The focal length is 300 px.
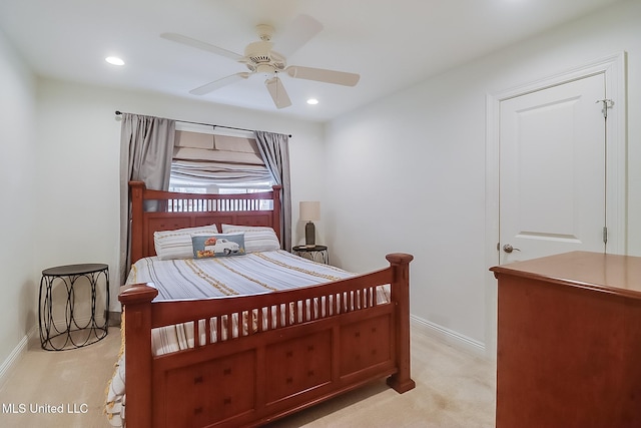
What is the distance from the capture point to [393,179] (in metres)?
3.47

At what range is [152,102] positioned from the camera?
3.48m

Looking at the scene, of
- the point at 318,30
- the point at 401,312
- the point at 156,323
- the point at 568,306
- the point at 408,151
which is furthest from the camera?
the point at 408,151

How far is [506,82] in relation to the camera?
2424 mm

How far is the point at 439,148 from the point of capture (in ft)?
9.69

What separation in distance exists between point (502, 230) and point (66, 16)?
139 inches

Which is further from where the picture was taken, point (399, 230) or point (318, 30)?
point (399, 230)

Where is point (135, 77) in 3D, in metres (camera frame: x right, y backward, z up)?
(-1.83, -2.98, 1.35)

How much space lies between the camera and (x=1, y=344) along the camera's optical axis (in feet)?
7.24

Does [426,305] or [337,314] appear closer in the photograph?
[337,314]

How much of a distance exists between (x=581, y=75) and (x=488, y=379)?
2212 mm

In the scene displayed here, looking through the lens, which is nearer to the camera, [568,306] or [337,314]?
[568,306]

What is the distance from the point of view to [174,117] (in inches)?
142

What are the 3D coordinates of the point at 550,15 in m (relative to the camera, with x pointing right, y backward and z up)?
(1.53, -2.00, 1.32)

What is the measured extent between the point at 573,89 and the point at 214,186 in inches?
145

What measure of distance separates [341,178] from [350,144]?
0.50m

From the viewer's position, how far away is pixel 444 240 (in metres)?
2.91

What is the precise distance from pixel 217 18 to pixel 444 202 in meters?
2.41

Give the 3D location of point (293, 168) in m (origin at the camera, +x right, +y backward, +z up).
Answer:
(-0.39, -4.42, 0.66)

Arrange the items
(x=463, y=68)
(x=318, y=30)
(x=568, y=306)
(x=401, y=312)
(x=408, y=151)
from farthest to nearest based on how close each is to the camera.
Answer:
(x=408, y=151) > (x=463, y=68) > (x=401, y=312) > (x=318, y=30) > (x=568, y=306)

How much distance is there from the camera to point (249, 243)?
351cm

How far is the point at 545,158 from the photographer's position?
220 centimetres

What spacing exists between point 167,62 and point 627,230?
11.9ft
